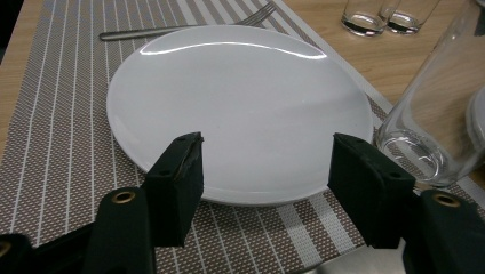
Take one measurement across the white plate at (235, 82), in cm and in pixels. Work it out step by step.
Actual size ≈ 19.0 cm
Edge pixels: (108, 115), (370, 115)
Size in the image = 370 − 108 = 262 px
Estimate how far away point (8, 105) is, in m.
0.18
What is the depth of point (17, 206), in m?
0.14
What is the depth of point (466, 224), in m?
0.06
